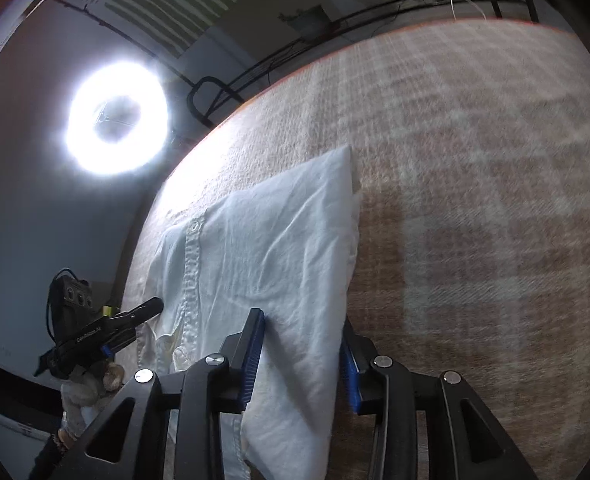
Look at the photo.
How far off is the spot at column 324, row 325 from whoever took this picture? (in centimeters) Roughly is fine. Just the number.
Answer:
10
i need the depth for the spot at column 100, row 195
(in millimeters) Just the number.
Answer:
1671
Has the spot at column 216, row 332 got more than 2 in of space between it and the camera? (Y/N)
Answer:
Y
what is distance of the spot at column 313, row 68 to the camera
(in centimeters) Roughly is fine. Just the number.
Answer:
30
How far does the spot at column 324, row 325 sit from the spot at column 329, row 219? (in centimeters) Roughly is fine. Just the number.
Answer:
5
